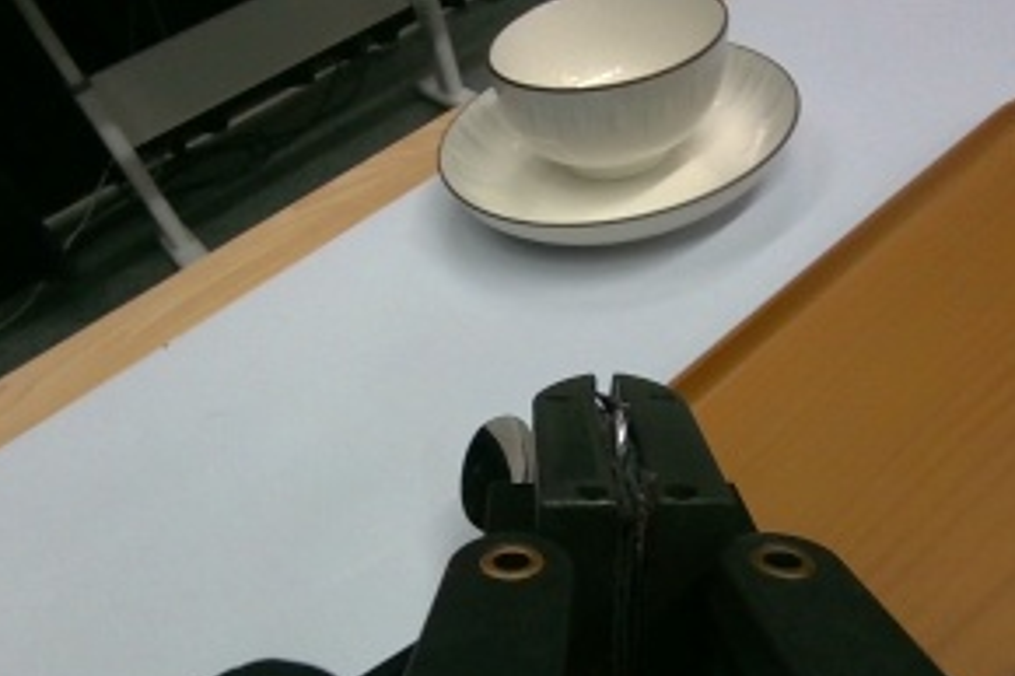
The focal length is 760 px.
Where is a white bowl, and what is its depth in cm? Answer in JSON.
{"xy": [607, 61], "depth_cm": 40.2}
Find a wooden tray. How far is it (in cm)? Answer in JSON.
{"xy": [981, 408], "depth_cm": 25.5}
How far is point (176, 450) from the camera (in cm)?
33.7
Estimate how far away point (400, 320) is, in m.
0.363
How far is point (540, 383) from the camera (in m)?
0.314
